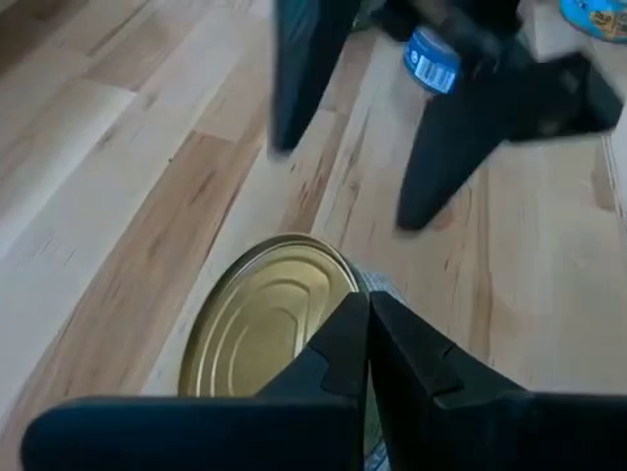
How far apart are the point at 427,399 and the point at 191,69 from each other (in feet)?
0.925

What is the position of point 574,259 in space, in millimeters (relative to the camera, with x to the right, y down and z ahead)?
(145, 13, 228)

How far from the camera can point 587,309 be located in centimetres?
21.1

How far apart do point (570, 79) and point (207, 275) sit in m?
0.174

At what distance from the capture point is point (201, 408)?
0.115 feet

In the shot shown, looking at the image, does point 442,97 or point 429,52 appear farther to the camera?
point 429,52

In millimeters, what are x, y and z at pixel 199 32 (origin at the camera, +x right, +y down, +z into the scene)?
(-84, -149, 314)

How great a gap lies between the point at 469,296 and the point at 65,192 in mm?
212

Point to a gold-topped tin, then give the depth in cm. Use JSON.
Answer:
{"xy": [271, 326], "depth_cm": 14.4}

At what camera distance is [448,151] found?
160 millimetres

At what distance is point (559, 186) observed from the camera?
0.260 metres

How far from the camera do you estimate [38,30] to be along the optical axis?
0.294 meters

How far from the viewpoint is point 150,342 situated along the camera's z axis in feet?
0.598

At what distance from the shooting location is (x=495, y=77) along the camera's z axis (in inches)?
6.45

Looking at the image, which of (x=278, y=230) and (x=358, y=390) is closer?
(x=358, y=390)

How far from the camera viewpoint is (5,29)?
291 mm

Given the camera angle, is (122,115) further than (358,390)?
Yes

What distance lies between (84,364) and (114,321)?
2.0cm
